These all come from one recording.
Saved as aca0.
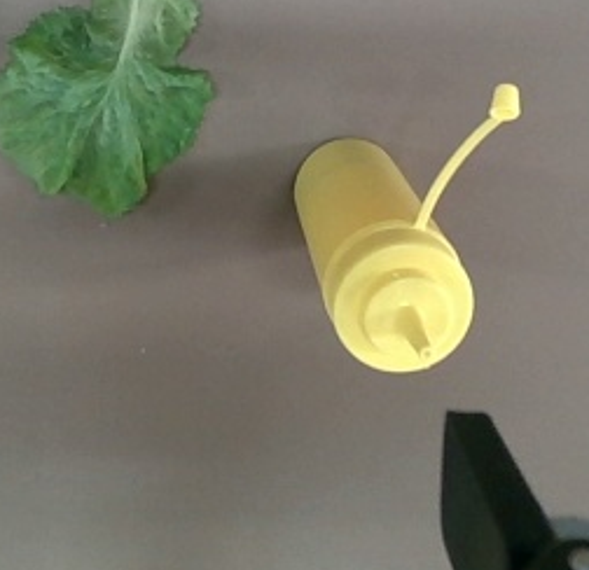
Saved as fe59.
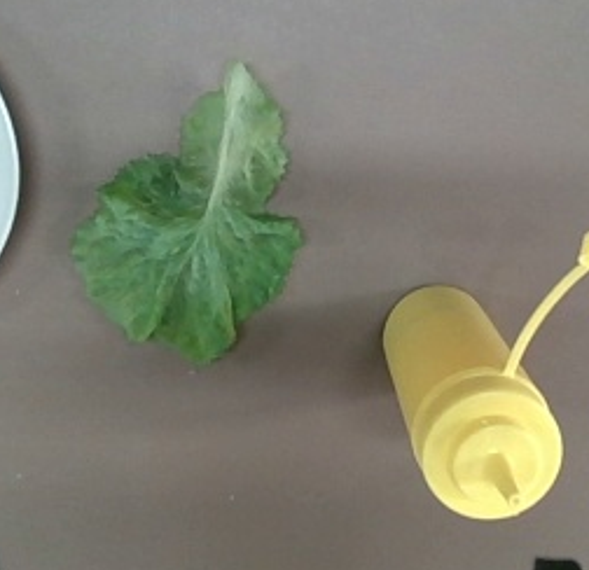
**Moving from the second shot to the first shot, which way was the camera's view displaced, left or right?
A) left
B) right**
B)

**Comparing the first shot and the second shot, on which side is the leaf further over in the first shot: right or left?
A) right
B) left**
B)

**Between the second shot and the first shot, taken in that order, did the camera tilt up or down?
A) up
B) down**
B)

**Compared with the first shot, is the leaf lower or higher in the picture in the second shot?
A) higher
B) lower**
B)

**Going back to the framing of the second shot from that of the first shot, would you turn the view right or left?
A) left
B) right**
A)

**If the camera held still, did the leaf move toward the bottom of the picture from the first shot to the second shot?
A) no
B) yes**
B)

